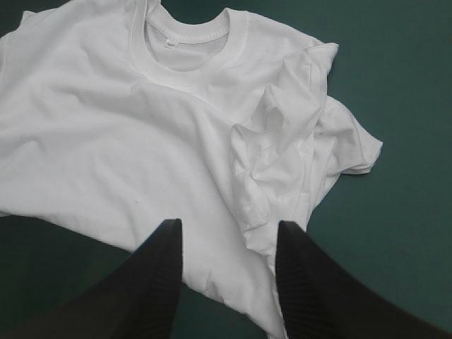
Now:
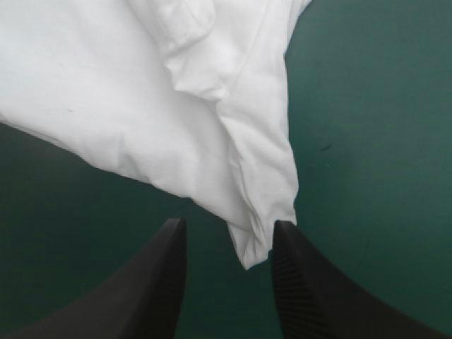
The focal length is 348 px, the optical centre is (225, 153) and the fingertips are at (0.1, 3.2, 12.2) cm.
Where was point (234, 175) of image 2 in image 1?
[275, 301]
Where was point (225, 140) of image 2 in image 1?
[271, 279]
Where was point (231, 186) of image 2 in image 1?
[272, 309]
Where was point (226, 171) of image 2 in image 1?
[270, 299]
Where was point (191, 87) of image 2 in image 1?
[255, 247]
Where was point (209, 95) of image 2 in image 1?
[264, 252]
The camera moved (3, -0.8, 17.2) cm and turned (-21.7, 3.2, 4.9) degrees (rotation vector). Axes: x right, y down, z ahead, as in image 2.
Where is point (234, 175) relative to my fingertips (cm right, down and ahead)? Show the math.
Match in image 1: (275, 301)
Lens distortion: small
With the camera's turn undone = (275, 301) rotated by (21.7, -3.2, -4.9) degrees = (258, 157)
Parallax in x = 258 − 234 = 24 px
Pixels from centre = 258 − 225 = 33 px
Depth = (focal length × move right − pixels from centre × move ahead) / parallax = (348 × 3 − 33 × 17.2) / 24 = (1044 − 567.6) / 24 = 476.4 / 24 = 19.8 cm
Right of the camera = (x − centre x) × depth / focal length = (234 − 225) × 19.8 / 348 = 0.5 cm
Down from the camera = (y − centre y) × depth / focal length = (175 − 153) × 19.8 / 348 = 1.3 cm
Offset = (right, down, depth) − fingertips = (0.5, 1.3, 19.8) − (0.1, 3.2, 12.2) = (0.4, -1.9, 7.6) cm
Between the fingers? no
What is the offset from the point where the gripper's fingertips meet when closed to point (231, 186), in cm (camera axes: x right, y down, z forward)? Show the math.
Match in image 1: (272, 309)
Lens distortion: small
With the camera's turn undone = (272, 309) rotated by (21.7, -3.2, -4.9) degrees = (256, 164)
Parallax in x = 256 − 231 = 25 px
Pixels from centre = 256 − 225 = 31 px
Depth = (focal length × move right − pixels from centre × move ahead) / parallax = (348 × 3 − 31 × 17.2) / 25 = (1044 − 533.2) / 25 = 510.8 / 25 = 20.4 cm
Right of the camera = (x − centre x) × depth / focal length = (231 − 225) × 20.4 / 348 = 0.4 cm
Down from the camera = (y − centre y) × depth / focal length = (186 − 153) × 20.4 / 348 = 1.9 cm
Offset = (right, down, depth) − fingertips = (0.4, 1.9, 20.4) − (0.1, 3.2, 12.2) = (0.3, -1.3, 8.2) cm
Between the fingers? no
